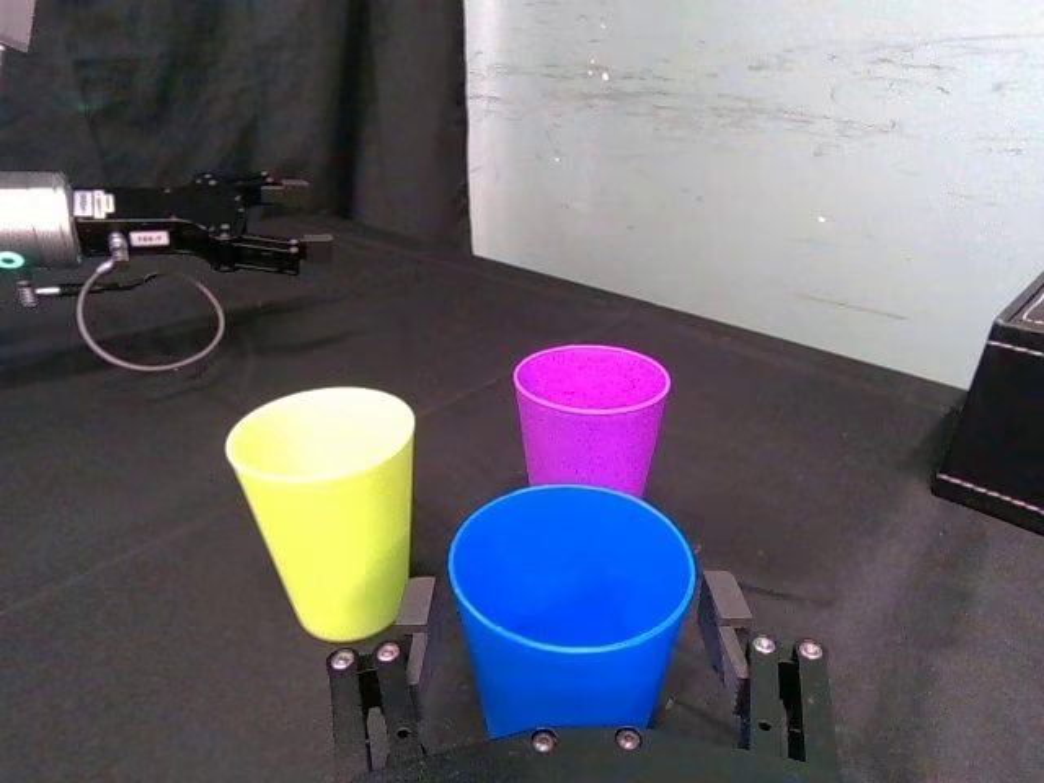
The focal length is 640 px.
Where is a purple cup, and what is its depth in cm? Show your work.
Position in the image: (599, 411)
Endpoints: (518, 408), (659, 424)
Span in the image = √((659 − 518)² + (424 − 408)²) = 142 px
Physical span ≈ 5.7 cm
Depth = focal length × physical span ÷ span in the image = 640 × 5.7 ÷ 142 = 25.7 cm
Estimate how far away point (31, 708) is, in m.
0.217
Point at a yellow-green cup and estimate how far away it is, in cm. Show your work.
Position in the image: (320, 457)
Endpoints: (319, 389), (319, 638)
Span in the image = 638 − 389 = 249 px
Physical span ≈ 9.5 cm
Depth = focal length × physical span ÷ span in the image = 640 × 9.5 ÷ 249 = 24.4 cm
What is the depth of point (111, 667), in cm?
23.2
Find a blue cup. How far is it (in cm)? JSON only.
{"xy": [571, 578], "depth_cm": 20.6}
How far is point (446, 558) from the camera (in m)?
0.285
